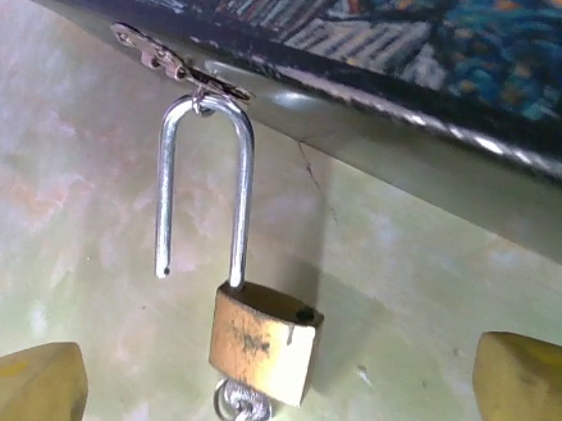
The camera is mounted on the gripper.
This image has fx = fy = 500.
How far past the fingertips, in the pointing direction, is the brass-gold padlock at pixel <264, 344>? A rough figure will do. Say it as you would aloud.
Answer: Thirty millimetres
